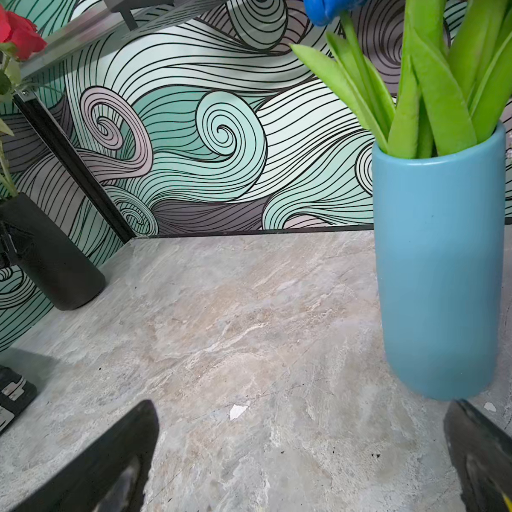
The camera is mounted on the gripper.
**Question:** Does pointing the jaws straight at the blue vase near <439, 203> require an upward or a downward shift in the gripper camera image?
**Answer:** up

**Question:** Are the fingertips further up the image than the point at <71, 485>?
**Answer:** yes

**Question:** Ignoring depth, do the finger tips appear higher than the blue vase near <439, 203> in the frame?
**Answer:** no

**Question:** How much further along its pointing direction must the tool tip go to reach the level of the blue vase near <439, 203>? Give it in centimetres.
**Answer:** 9.8

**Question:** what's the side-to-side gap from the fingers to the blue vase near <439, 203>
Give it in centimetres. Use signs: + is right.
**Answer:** 8.0

